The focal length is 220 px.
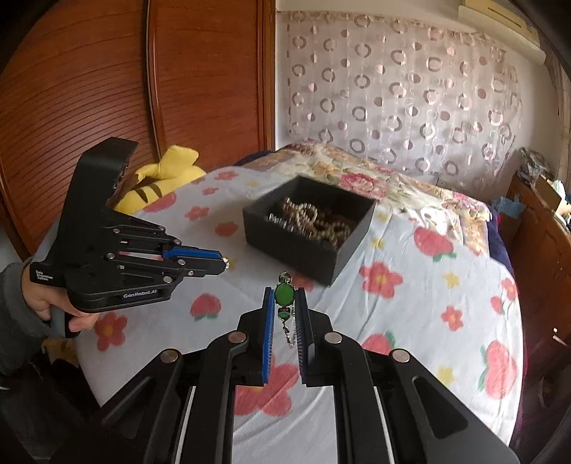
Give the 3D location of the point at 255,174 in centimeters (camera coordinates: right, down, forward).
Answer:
(-6.5, -14.9, 47.9)

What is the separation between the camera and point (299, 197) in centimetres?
34.7

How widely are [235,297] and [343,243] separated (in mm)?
127

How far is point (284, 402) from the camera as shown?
0.146 metres

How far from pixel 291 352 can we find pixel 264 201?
0.188 m

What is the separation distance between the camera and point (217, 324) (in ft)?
0.669

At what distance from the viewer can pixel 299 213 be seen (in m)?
0.300

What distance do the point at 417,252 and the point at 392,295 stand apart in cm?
9.8

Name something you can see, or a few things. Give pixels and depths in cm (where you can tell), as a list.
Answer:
- green-stone bracelet (284, 295)
- yellow plush toy (161, 178): 66.8 cm
- wooden wardrobe (107, 79)

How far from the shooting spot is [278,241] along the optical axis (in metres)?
0.251

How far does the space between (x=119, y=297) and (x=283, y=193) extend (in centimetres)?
25.4

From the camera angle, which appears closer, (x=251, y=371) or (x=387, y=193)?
(x=251, y=371)

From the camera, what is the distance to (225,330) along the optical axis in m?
0.200

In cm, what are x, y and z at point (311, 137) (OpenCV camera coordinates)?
(27.5, -106.8, 209.8)

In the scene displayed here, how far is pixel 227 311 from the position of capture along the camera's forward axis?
0.218m

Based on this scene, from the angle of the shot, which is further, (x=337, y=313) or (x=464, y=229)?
(x=464, y=229)

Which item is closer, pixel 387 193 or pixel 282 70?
pixel 387 193

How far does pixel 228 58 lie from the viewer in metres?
0.810
